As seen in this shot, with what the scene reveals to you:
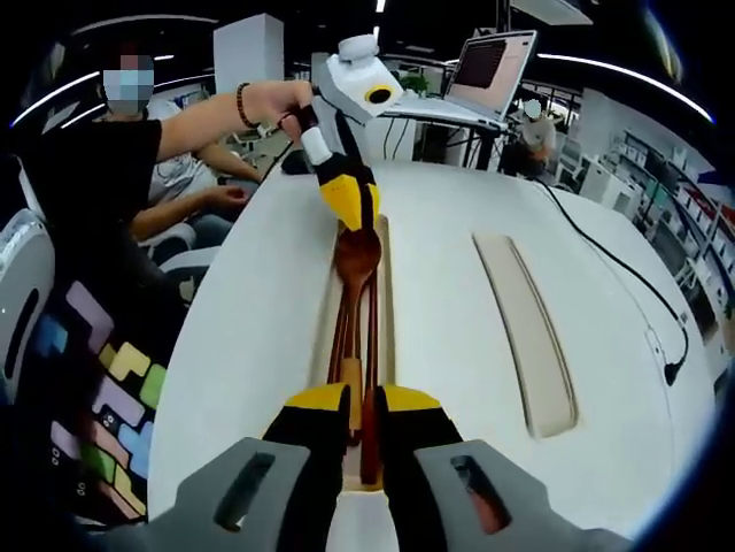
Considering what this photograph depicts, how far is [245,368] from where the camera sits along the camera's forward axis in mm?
147

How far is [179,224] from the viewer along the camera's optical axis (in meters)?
0.475

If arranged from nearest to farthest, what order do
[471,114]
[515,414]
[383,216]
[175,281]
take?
[515,414] → [383,216] → [175,281] → [471,114]

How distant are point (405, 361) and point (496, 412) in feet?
0.252

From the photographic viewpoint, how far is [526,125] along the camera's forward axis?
144.0 cm

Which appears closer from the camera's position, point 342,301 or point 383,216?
point 342,301

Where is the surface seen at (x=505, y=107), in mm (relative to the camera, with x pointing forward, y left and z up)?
(313, -263, 314)

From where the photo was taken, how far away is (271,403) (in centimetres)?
13.2

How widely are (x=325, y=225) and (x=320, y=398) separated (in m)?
0.209

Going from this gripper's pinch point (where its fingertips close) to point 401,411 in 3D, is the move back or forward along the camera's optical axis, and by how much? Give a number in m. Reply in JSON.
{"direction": "back", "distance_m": 0.046}

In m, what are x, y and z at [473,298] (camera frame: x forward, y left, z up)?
(0.201, -0.097, -0.020)

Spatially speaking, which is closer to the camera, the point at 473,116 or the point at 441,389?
the point at 441,389

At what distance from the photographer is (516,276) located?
0.223 m

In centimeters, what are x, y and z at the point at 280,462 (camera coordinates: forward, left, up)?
(4.8, 2.3, -5.0)

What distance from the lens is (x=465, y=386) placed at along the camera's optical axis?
144 mm

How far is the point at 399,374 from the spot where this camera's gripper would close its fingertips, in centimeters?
2.9

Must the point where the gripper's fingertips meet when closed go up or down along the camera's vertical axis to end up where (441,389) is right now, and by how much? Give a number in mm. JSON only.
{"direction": "down", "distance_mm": 21}

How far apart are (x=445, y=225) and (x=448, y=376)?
7.45 inches

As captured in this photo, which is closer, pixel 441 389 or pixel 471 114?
pixel 441 389

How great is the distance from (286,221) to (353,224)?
113mm

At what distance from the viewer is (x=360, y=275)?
0.196 meters

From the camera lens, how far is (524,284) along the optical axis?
0.215 metres

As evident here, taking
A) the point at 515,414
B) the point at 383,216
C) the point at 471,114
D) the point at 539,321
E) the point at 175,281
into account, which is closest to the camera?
the point at 515,414

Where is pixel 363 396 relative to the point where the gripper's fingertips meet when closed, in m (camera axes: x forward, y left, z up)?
(0.005, 0.012, -0.017)

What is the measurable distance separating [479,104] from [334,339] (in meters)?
0.559

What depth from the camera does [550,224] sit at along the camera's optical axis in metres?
0.317

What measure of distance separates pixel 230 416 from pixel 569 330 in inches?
11.73
